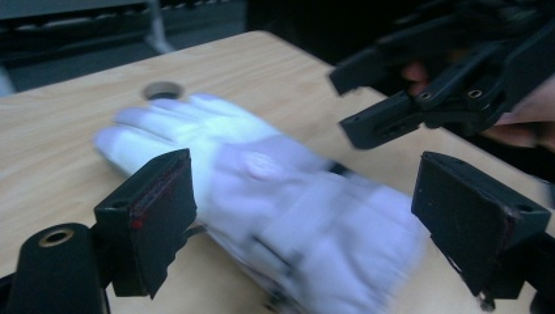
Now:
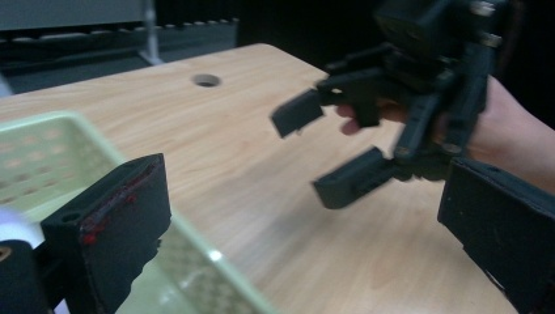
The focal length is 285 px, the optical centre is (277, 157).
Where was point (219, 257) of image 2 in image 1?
out of view
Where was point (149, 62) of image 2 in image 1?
[155, 48]
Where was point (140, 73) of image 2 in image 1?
[74, 86]
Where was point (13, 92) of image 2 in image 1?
[14, 88]
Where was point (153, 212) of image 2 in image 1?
on the gripper
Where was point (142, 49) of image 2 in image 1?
[148, 33]
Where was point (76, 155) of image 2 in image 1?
out of view
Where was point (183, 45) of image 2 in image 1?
[193, 26]
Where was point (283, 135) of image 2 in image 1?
moved
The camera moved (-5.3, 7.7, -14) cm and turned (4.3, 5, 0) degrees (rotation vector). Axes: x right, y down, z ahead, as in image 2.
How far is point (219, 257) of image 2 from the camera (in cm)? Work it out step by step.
Same point in image 1: out of view, so can't triangulate
Depth ≈ 16.8 cm
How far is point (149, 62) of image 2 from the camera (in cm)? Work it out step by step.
Same point in image 1: (155, 48)
Lens distortion: small
With the camera's turn undone = (155, 48) rotated by (-4.3, -5, 0) degrees = (128, 68)
Disparity in x = 128 - 149 = -21 px
Pixels from centre = 128 - 277 = -149 px
Depth = (focal length × move right - pixels from centre × move ahead) / disparity = (285 × (-5.3) - (-149) × (-14)) / (-21) = (-1510.5 - 2086) / (-21) = -3596.5 / (-21) = 171.3 cm
